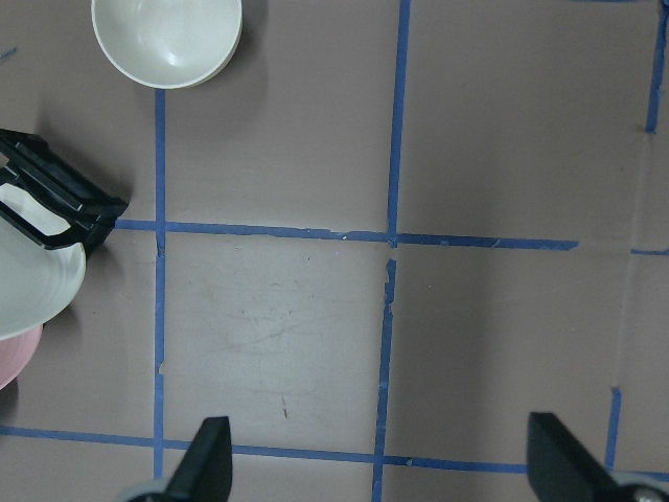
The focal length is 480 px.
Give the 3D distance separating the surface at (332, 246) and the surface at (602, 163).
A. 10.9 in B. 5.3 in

A.

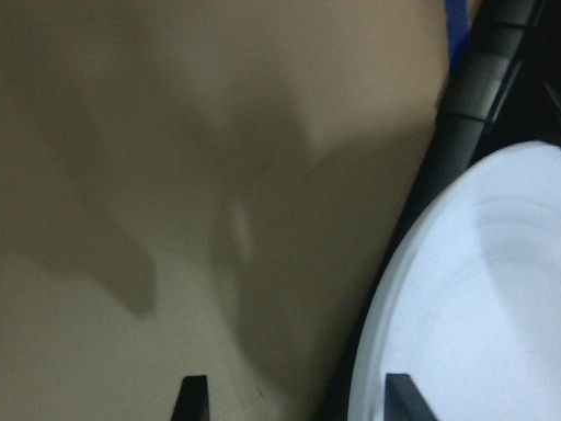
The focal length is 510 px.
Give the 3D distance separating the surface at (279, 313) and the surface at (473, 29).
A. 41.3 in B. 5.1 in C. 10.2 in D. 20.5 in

B.

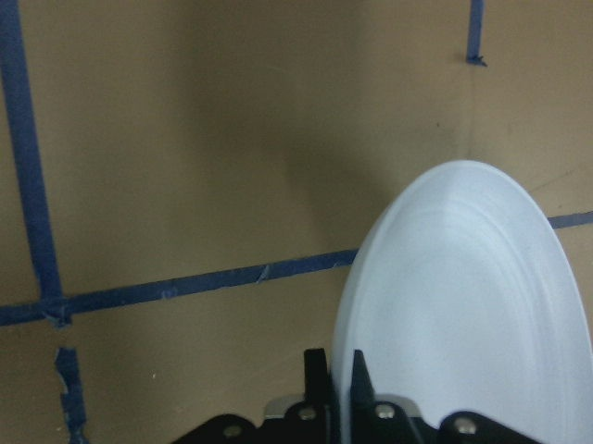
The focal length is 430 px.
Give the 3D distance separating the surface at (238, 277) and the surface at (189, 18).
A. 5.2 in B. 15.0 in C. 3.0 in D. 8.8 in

A.

